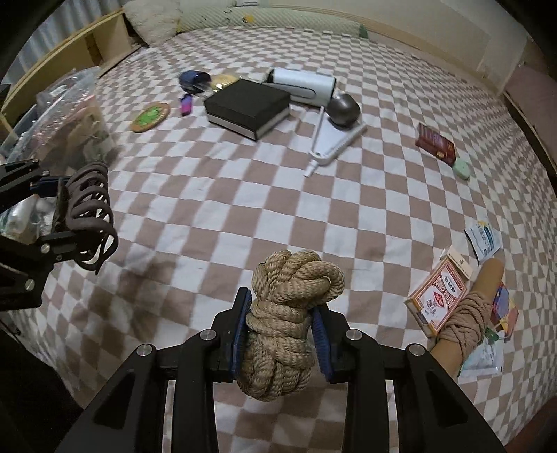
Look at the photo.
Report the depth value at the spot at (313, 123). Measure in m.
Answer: About 0.331m
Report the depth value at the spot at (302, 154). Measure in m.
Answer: About 0.300m
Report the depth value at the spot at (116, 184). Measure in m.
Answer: About 0.280m
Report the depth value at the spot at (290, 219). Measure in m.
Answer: About 0.255m
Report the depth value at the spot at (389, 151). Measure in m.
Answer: About 0.313m
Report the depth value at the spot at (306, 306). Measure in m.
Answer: About 0.095m
